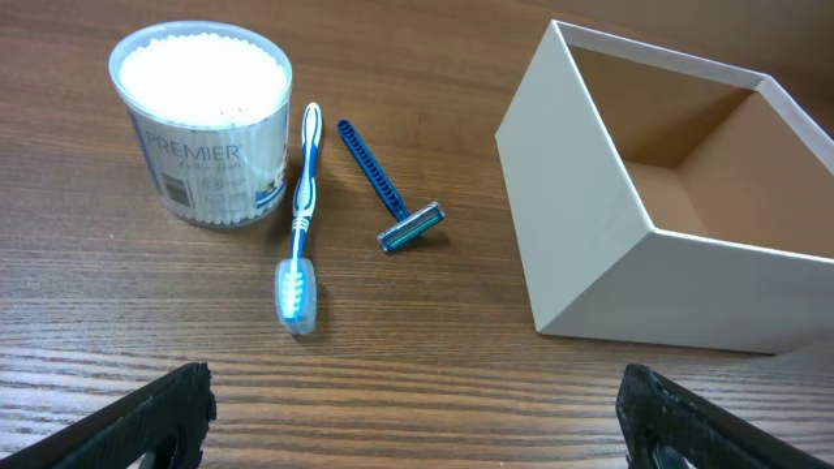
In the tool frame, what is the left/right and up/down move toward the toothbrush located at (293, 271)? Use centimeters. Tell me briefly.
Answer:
You'd move 6 centimetres left and 4 centimetres down.
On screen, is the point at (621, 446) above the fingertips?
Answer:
No.
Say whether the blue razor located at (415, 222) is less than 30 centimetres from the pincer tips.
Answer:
yes
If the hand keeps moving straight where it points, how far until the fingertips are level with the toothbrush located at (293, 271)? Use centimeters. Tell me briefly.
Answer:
11 centimetres in the pointing direction.
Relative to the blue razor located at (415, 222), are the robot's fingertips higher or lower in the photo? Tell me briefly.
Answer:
In the photo, the robot's fingertips appear lower than the blue razor located at (415, 222).
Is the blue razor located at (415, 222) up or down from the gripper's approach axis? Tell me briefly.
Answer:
It's down.
